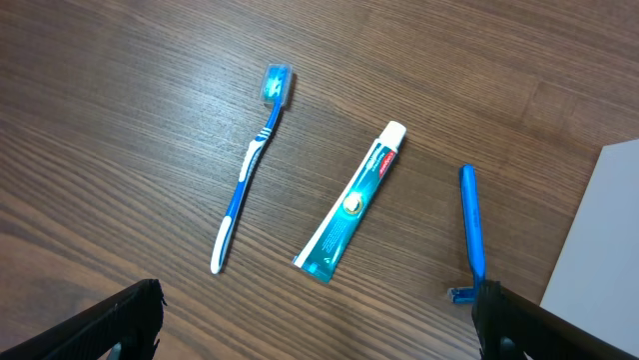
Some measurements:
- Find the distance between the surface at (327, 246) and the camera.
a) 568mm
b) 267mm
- b
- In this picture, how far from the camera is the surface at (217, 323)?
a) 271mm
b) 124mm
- a
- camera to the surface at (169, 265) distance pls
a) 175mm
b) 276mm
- b
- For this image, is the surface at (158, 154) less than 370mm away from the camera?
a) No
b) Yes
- b
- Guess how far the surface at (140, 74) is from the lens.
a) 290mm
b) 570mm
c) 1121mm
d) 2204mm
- a
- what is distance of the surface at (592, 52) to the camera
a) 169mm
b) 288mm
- b
